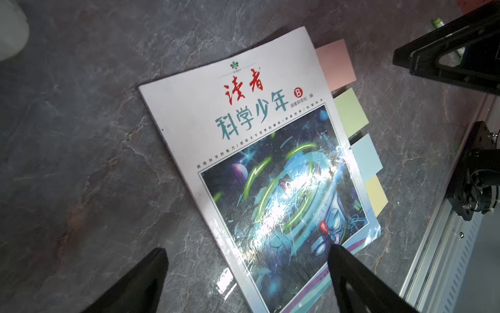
Which way should the end effector shift to line up with the green sticky note near (353, 118), left or right? Answer: Right.
Distance and direction, both horizontal and vertical, from the gripper's aim to the pink sticky note near (332, 53), in millimetres? No need to be exact. Answer: Right: 108mm, up: 95mm.
After going 300mm forward, am I still short of the green sticky note near (353, 118)? (Y/N) Answer: N.
The yellow sticky note near (377, 197) on the left side of the tool? (Y/N) Answer: N.
How far is the pink sticky note near (332, 53) in front of your fingers, counting only the direction they point, in millimetres? No need to be exact. Answer: 192mm.
